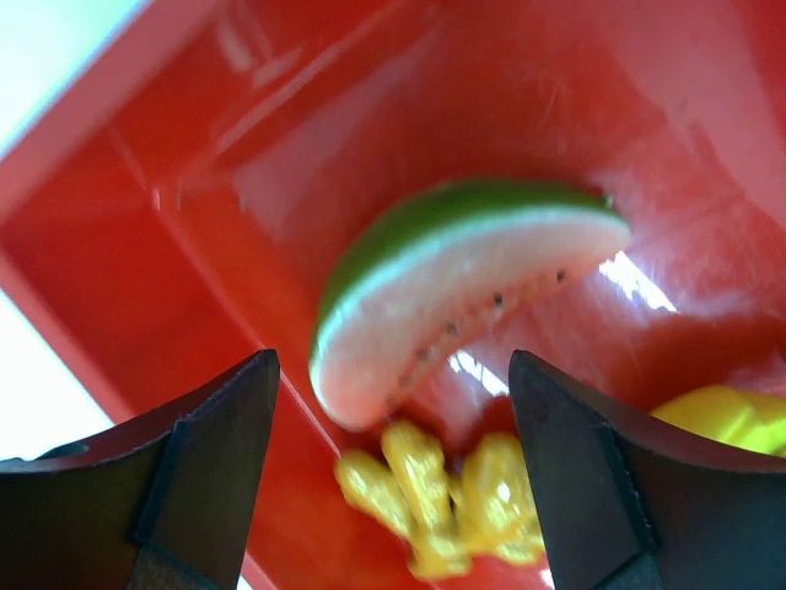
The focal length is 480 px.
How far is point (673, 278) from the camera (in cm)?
18.8
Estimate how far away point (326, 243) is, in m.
0.214
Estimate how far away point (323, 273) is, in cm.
22.0
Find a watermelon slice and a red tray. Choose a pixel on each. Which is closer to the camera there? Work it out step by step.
Watermelon slice: pixel (468, 251), depth ≈ 16.5 cm
Red tray: pixel (184, 202), depth ≈ 22.2 cm
Compare the depths: 16.5 < 22.2
Answer: watermelon slice
